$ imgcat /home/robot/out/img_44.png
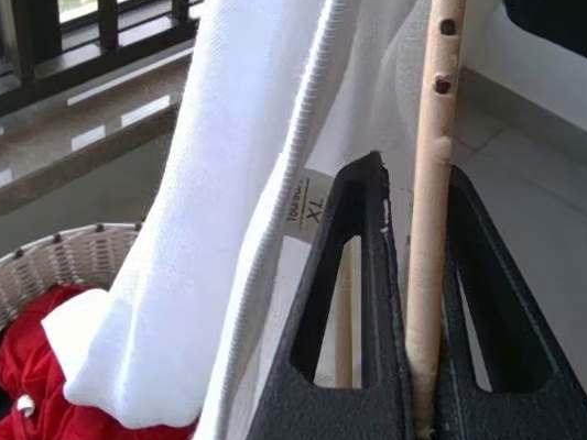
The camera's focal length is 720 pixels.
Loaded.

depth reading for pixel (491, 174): 1736 mm
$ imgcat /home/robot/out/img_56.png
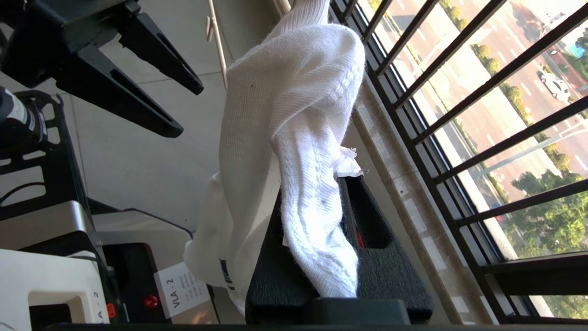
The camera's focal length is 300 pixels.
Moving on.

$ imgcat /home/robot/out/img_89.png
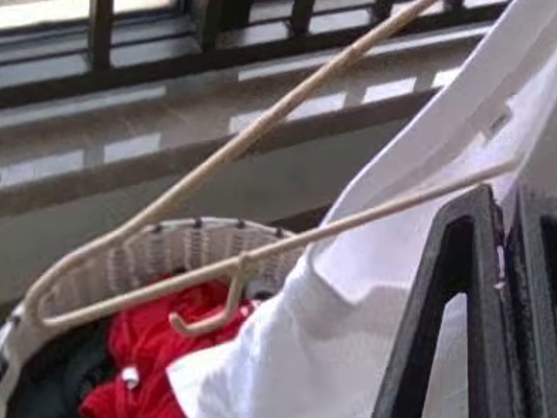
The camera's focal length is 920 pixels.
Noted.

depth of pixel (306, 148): 1361 mm
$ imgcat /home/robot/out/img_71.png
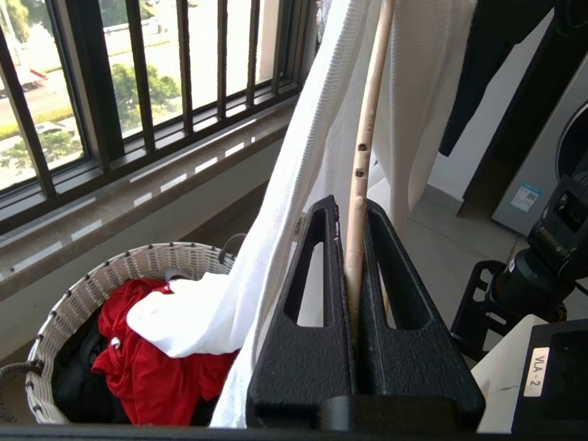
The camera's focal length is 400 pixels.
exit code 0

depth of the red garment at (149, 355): 664 mm
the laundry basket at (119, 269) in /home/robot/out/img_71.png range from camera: 834 mm
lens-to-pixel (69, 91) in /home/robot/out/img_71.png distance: 957 mm
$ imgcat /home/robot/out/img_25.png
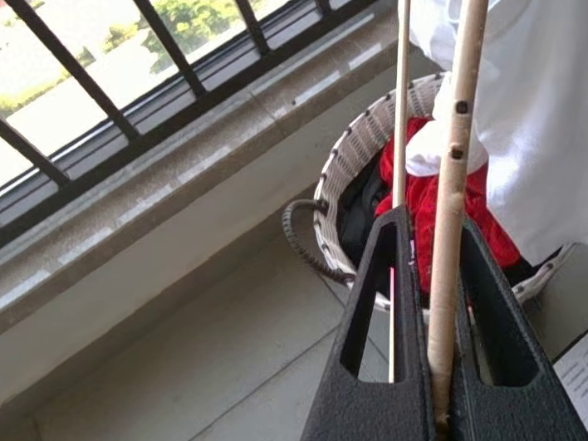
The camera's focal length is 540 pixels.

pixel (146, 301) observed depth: 1213 mm
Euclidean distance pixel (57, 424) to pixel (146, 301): 332 mm
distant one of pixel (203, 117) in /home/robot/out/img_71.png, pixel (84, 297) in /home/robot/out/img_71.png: pixel (203, 117) in /home/robot/out/img_71.png
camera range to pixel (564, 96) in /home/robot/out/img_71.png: 1309 mm
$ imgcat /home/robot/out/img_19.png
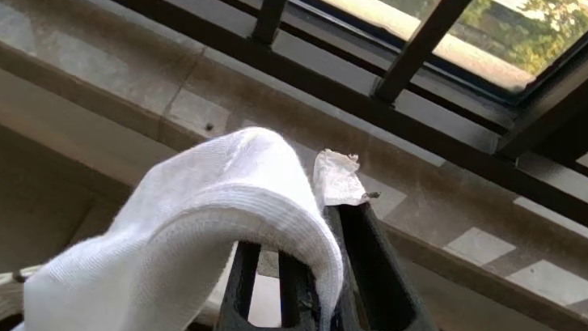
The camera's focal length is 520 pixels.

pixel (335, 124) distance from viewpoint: 621 mm
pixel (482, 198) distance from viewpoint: 623 mm
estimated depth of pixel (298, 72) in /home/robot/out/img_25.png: 1108 mm
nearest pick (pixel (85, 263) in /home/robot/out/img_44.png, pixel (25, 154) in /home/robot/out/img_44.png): pixel (85, 263) in /home/robot/out/img_44.png
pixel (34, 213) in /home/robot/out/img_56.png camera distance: 379 mm
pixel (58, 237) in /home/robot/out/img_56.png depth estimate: 377 mm
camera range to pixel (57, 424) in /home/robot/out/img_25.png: 1232 mm
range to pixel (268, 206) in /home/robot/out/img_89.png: 1424 mm
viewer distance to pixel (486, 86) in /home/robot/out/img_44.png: 1879 mm
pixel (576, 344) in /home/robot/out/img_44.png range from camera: 1389 mm
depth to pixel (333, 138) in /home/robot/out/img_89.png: 1375 mm
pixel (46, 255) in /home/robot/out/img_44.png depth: 814 mm
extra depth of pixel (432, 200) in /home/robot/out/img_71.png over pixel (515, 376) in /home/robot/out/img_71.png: 1590 mm
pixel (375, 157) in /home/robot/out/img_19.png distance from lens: 621 mm
